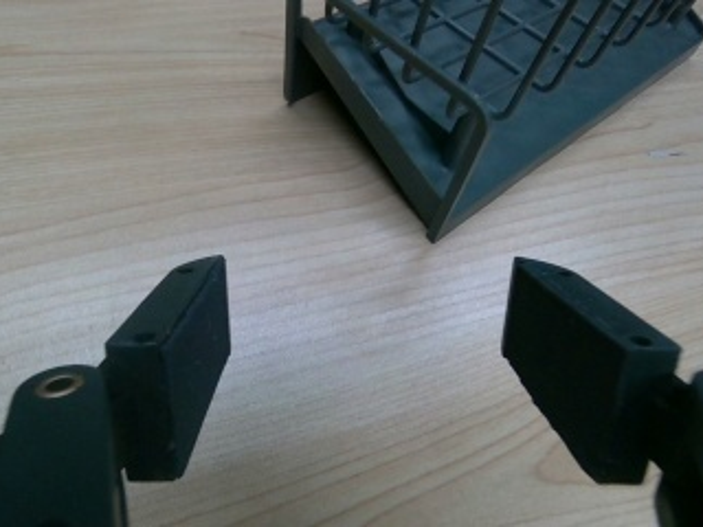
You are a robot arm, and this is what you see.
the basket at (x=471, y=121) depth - 17 centimeters.
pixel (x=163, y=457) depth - 7 centimeters.
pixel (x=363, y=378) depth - 16 centimeters.
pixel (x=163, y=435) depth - 7 centimeters.
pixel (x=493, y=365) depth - 17 centimeters.
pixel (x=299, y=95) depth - 22 centimeters.
